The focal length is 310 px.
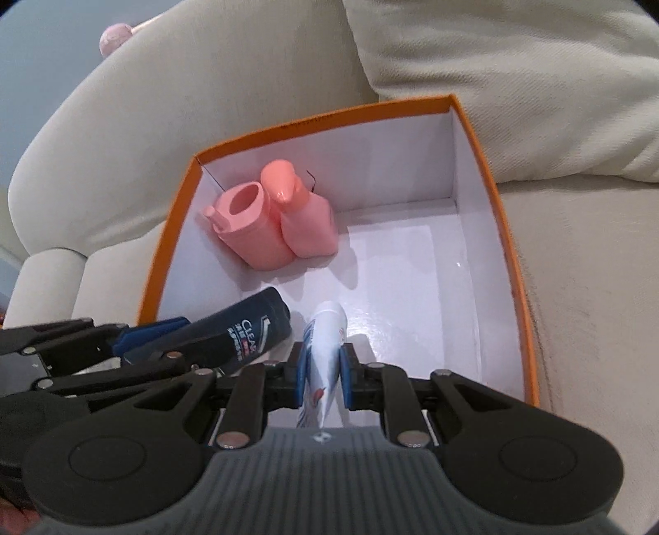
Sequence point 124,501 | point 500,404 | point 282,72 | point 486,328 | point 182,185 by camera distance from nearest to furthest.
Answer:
1. point 124,501
2. point 500,404
3. point 486,328
4. point 182,185
5. point 282,72

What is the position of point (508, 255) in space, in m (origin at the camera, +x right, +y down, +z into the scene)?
(0.073, -0.011, 0.113)

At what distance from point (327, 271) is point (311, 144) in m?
0.102

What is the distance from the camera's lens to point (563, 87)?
141mm

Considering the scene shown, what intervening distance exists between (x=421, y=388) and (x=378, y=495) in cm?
4.6

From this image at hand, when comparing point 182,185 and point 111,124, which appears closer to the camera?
point 182,185

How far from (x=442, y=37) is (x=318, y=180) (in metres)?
0.150

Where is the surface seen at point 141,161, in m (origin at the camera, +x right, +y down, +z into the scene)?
(-0.247, -0.157, 0.324)

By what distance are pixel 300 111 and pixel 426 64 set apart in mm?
151

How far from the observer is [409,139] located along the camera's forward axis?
0.190 metres

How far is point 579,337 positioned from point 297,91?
1.095 feet

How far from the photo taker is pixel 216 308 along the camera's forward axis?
0.761ft

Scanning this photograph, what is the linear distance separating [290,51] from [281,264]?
0.706ft

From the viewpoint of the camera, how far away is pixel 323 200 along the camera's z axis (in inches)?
8.92

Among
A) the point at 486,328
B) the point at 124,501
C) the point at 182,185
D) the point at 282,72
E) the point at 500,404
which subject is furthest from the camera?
the point at 282,72

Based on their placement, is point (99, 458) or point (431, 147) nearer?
point (99, 458)

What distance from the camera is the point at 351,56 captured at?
24.4cm

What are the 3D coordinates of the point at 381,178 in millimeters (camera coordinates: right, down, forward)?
(38, -80, 229)

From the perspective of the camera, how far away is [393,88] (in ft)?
0.683

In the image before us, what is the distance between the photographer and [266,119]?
294 mm

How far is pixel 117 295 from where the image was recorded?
0.355 meters

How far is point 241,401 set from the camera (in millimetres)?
72

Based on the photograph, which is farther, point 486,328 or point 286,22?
point 286,22
